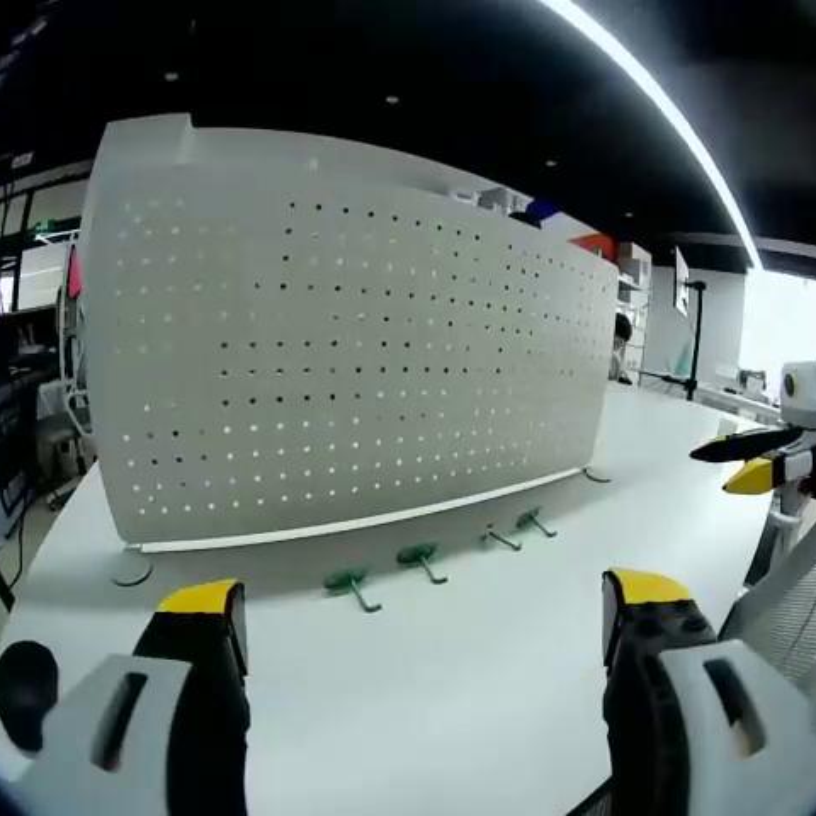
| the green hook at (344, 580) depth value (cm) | 29 |
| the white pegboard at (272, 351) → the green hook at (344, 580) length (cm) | 22 |
